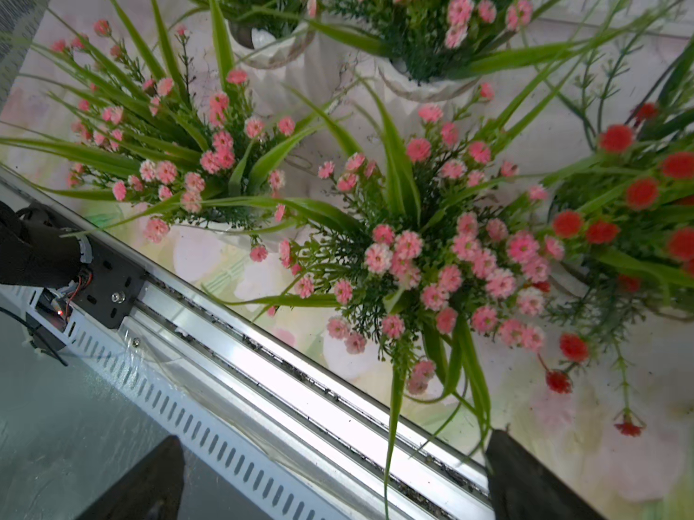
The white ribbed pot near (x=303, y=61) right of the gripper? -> No
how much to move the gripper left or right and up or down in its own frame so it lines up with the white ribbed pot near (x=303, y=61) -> It's 2.6cm left and 11.9cm up in the gripper's frame.
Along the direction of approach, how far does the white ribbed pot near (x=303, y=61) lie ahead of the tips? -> 24.2cm ahead.
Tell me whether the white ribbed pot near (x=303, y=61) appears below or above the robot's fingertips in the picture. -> In the picture, the white ribbed pot near (x=303, y=61) is above the robot's fingertips.
